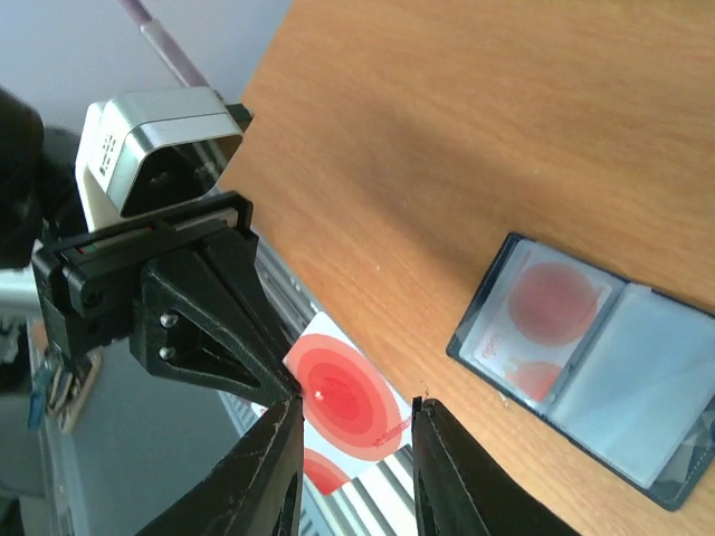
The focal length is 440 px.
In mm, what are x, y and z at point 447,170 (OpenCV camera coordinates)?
(79, -80, 371)

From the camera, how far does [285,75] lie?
0.565m

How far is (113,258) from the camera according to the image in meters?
0.168

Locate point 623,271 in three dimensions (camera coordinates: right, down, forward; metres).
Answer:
(0.167, 0.004, 0.269)

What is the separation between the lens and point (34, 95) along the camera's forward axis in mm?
560

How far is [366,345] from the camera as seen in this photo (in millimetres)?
386

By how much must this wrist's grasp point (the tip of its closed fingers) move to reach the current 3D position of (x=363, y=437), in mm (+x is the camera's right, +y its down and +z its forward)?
(3, 29, 65)

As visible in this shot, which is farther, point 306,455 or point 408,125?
point 408,125

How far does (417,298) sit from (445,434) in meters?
0.293

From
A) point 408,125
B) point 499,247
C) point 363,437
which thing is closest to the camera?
point 363,437

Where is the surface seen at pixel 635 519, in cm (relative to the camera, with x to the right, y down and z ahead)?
(15.5, 14.1, 24.0)

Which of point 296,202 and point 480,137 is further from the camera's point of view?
point 296,202

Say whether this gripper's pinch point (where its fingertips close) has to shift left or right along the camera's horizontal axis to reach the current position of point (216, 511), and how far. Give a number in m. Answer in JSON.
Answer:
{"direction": "left", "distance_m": 0.018}

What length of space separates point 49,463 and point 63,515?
0.118 meters

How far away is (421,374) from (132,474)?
46.7 centimetres

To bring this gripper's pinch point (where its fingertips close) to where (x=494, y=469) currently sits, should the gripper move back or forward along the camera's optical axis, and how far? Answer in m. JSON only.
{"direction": "back", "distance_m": 0.033}

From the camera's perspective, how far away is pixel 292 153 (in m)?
0.517

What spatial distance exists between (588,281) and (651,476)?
10.9 cm

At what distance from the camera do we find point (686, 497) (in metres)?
0.223

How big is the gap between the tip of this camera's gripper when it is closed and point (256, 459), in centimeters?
3.3

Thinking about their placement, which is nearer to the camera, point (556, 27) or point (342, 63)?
point (556, 27)

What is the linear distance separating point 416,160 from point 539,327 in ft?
0.612

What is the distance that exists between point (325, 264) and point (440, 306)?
138 millimetres

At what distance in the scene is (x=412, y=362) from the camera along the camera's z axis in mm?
352

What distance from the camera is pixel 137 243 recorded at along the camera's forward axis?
0.178 metres

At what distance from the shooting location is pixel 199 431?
0.508 meters

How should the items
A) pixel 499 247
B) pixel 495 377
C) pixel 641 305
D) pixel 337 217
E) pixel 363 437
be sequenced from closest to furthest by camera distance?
pixel 363 437, pixel 641 305, pixel 495 377, pixel 499 247, pixel 337 217
